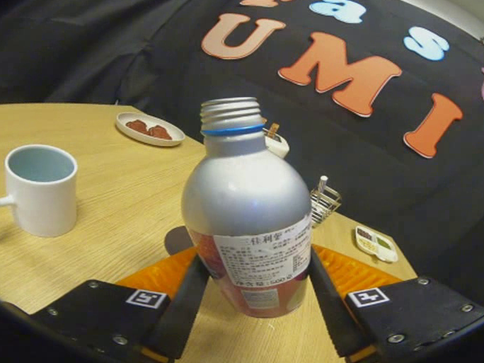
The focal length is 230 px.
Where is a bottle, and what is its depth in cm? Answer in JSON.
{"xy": [247, 202], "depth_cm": 9.2}
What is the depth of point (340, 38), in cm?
67.2
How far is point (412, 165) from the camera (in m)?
0.731
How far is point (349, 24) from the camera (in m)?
0.644
